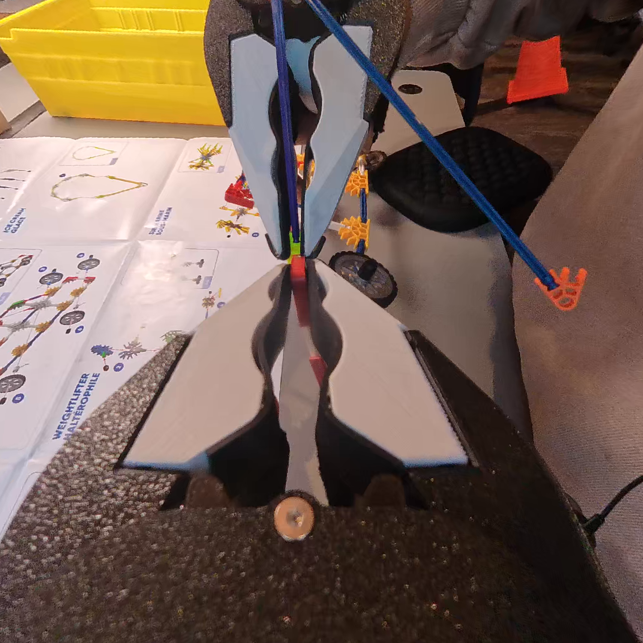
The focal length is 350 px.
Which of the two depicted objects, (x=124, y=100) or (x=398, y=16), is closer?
(x=398, y=16)

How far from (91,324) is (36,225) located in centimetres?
15.3

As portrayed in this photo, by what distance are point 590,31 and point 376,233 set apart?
3865 millimetres

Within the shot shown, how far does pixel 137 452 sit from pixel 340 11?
0.611 ft

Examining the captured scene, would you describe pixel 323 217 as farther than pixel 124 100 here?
No

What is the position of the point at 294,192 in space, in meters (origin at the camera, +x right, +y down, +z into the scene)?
(-0.013, -0.057, 0.148)

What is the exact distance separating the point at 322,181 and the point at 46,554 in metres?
0.141

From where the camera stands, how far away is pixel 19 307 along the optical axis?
0.260 m

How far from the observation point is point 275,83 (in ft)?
0.482

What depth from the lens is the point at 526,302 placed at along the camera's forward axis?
0.239 m

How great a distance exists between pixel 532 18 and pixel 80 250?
403mm

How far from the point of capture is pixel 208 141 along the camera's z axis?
0.406m

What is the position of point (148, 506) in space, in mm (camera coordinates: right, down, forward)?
(-29, 30, 58)

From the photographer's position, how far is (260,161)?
0.150m

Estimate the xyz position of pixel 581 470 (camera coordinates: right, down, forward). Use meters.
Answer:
(0.119, 0.068, 0.172)

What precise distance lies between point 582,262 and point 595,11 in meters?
0.216

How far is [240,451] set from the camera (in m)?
0.068

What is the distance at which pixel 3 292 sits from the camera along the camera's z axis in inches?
10.56

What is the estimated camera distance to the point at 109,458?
64 mm

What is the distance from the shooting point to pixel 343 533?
0.053 m
